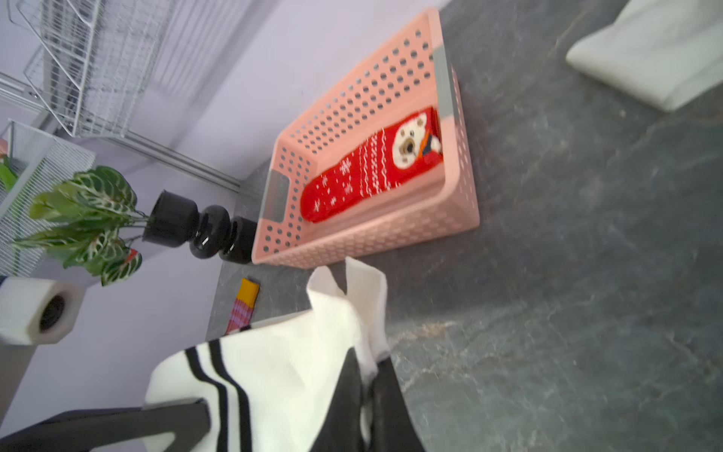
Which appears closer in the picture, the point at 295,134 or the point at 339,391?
the point at 339,391

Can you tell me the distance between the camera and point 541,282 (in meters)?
0.19

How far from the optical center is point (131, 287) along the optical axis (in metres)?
0.56

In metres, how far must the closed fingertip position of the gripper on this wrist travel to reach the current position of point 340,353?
0.02

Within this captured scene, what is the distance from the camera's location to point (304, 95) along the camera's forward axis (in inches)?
21.37

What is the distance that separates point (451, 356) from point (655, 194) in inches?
7.01

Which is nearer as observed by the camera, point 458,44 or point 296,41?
point 458,44

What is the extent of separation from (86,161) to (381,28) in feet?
1.84

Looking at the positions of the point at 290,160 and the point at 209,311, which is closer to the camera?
the point at 290,160

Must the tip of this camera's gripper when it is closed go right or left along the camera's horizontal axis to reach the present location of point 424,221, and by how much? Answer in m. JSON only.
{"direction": "right", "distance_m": 0.052}

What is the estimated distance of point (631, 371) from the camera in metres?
0.15

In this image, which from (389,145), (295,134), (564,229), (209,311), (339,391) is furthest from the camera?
(209,311)

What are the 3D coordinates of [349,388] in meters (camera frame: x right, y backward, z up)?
(-0.004, -0.074, -0.046)

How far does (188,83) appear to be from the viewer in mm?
522

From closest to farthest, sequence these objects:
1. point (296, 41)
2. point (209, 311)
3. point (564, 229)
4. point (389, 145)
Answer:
1. point (564, 229)
2. point (389, 145)
3. point (296, 41)
4. point (209, 311)

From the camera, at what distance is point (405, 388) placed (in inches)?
9.27

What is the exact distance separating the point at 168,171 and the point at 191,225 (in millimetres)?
334

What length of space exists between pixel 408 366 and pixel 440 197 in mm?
157

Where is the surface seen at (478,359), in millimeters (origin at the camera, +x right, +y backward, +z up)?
(93, -204, -105)

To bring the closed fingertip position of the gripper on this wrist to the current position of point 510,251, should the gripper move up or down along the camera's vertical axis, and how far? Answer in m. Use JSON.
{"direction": "up", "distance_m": 0.025}

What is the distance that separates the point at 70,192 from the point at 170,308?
0.34m

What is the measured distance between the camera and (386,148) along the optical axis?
325 mm

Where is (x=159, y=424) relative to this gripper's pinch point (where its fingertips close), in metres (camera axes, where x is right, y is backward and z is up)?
(-0.110, -0.040, -0.052)

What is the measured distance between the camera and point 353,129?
0.40 metres

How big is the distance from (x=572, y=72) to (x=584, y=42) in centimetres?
3.0

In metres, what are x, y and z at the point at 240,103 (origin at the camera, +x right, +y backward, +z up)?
(-0.272, -0.561, 0.239)

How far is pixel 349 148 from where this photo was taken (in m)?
0.41
